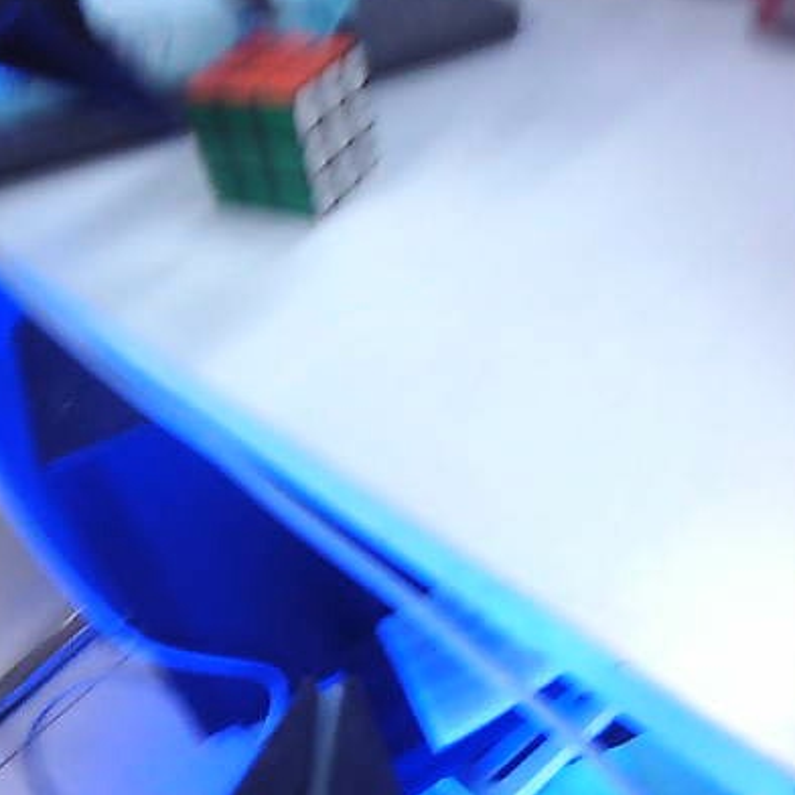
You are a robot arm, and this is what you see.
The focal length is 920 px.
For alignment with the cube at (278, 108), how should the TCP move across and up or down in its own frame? Left by 5.2 cm / down by 3.2 cm
